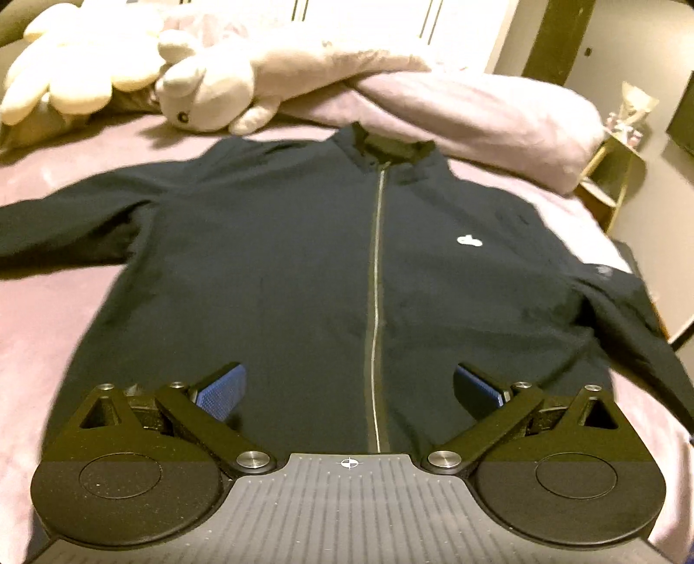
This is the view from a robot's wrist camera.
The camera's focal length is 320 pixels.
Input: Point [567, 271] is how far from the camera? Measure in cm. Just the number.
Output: 34
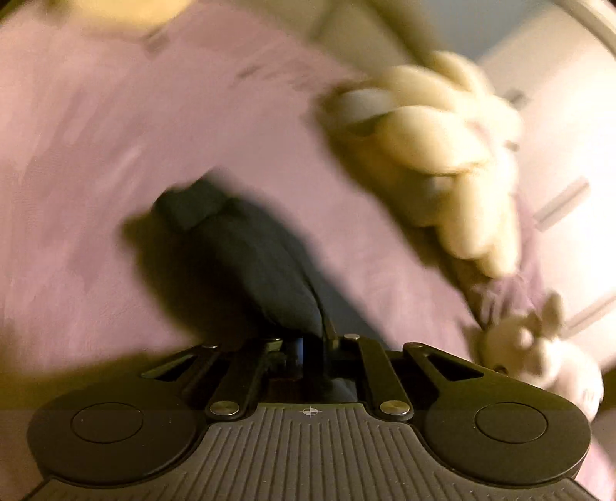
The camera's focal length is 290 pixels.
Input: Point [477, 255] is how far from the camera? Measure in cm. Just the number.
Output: 45
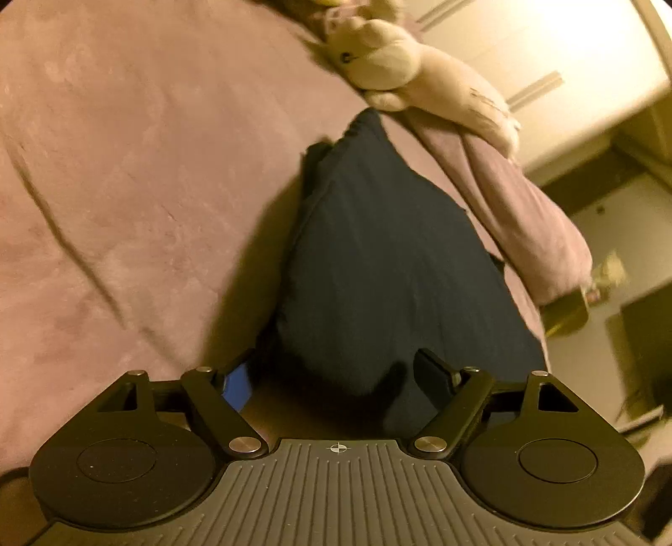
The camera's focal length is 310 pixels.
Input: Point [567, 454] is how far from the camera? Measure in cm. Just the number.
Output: 5
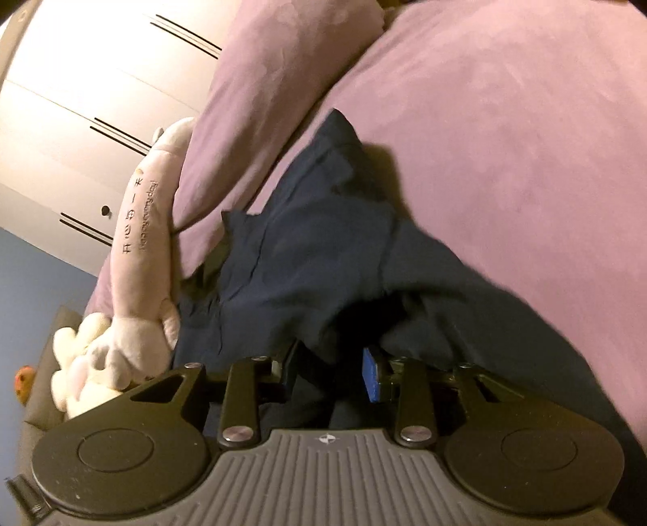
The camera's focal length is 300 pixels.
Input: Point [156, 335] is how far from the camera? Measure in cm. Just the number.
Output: 56
